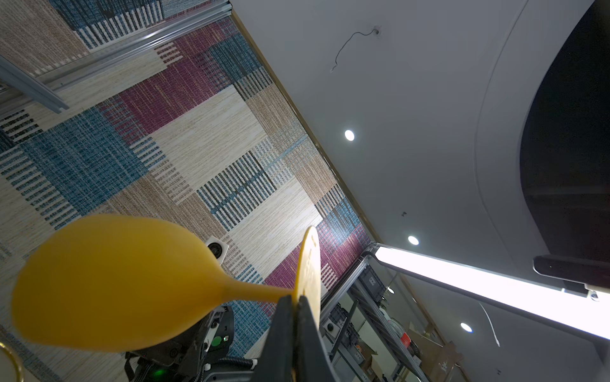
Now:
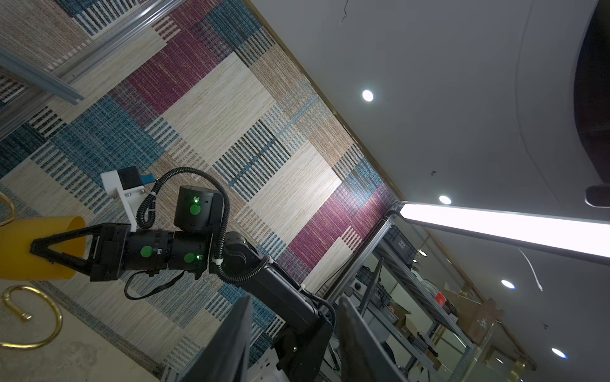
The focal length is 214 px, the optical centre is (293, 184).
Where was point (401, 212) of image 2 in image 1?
[376, 254]
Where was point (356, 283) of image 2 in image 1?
[329, 323]
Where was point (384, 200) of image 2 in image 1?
[360, 240]
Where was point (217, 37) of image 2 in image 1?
[218, 68]
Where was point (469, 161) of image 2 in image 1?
[435, 207]
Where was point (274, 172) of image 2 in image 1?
[258, 203]
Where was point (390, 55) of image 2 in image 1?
[372, 104]
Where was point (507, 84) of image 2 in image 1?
[468, 145]
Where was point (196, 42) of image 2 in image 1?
[197, 71]
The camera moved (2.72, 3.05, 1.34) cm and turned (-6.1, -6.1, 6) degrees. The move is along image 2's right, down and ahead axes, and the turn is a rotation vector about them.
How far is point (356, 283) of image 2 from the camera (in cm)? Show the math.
Match in image 1: (329, 323)
Lens distortion: small, but non-square pixels can throw off triangulation
Estimated depth ≈ 80.5 cm
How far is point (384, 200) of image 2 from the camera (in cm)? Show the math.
Match in image 1: (360, 240)
Lens distortion: small
With the camera's turn undone = (360, 240) rotated by (6.1, 6.1, -6) degrees = (389, 209)
Shift in y = 209 − 200 = 9 px, too small to triangulate
Estimated depth ≈ 87.4 cm
